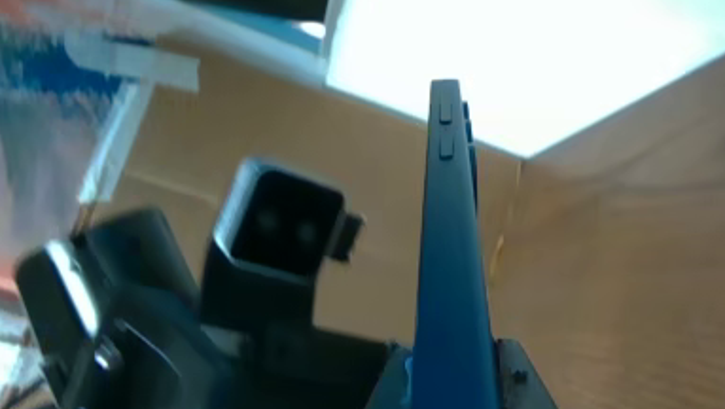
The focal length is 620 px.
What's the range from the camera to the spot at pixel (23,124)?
0.902 meters
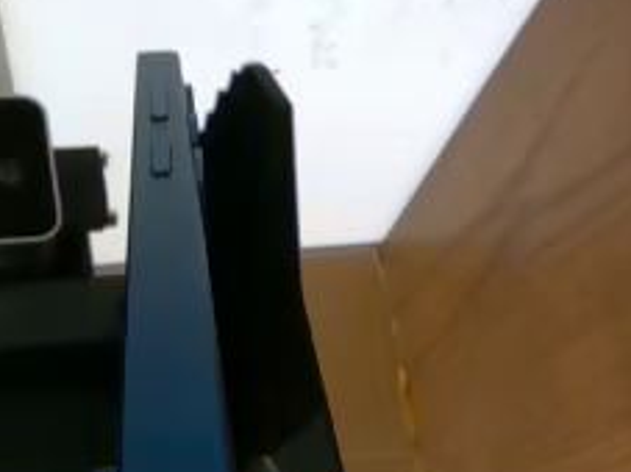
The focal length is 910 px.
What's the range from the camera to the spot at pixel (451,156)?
0.766 meters
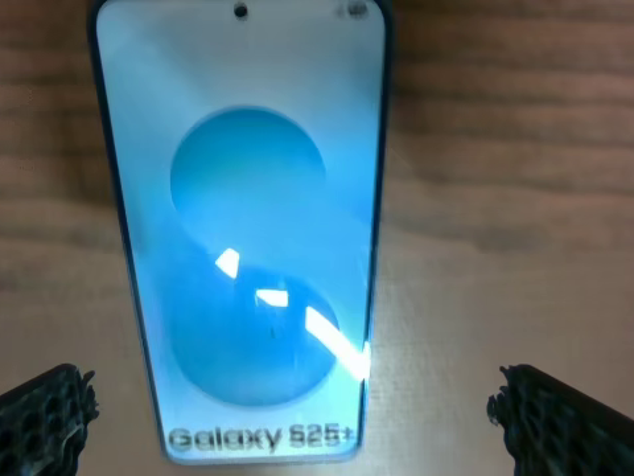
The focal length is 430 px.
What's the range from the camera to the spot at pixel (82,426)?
0.096 meters
